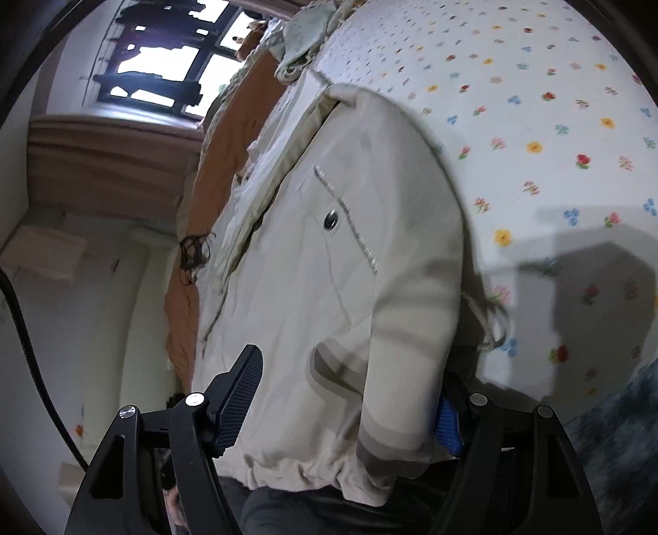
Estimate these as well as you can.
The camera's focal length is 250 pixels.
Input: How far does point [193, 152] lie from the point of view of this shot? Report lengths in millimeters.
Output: About 1275 mm.
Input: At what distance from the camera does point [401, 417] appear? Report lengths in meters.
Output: About 0.073 m.
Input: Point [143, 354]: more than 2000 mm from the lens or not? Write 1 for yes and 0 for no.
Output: 0
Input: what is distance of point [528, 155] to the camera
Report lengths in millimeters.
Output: About 71 mm.
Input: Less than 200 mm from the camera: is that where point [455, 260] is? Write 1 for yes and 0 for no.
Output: 1
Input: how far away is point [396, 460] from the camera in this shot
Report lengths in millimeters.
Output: About 76 mm.
